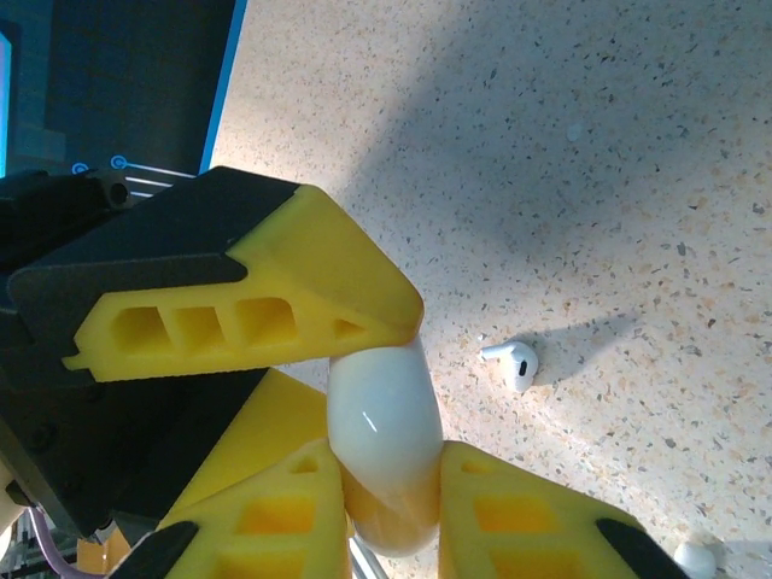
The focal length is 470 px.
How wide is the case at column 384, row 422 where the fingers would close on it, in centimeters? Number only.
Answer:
2
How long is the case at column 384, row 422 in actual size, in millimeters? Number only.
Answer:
40
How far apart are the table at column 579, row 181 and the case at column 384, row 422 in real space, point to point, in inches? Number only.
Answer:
7
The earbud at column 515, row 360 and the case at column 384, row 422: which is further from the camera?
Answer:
earbud
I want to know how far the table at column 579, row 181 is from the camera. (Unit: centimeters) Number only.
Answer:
21
